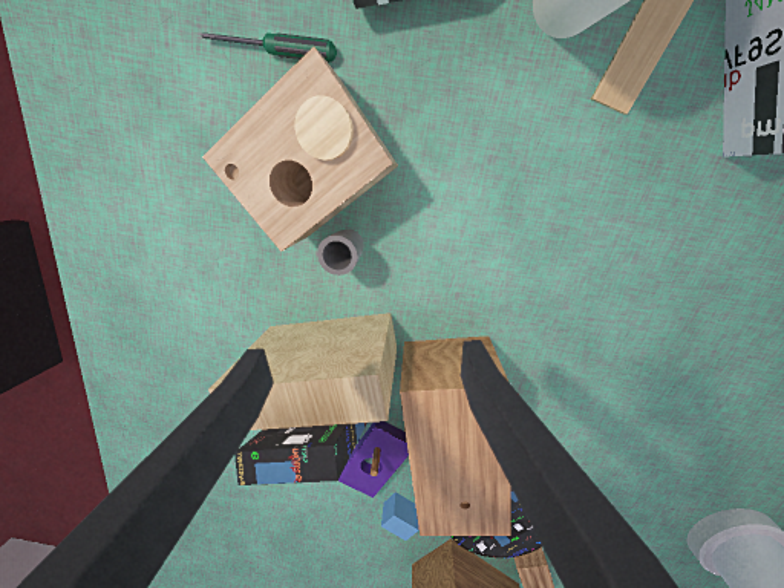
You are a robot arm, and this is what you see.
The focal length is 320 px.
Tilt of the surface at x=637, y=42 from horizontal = 0 deg
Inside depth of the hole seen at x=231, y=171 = 0.006 metres
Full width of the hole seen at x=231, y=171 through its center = 0.010 metres
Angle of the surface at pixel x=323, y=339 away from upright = 0 deg
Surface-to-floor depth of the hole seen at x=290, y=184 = 0.050 metres
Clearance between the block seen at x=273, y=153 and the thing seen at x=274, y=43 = 0.007 metres
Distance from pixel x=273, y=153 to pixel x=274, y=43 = 0.087 metres
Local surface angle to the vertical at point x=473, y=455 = 90 deg
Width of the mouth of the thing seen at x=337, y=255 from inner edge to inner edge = 0.023 metres
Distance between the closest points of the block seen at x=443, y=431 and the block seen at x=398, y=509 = 0.054 metres
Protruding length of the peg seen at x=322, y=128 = 0.007 metres
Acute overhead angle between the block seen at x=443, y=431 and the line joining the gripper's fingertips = 85 deg
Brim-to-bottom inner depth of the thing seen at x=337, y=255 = 0.041 metres
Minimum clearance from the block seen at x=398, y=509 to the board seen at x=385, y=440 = 0.024 metres
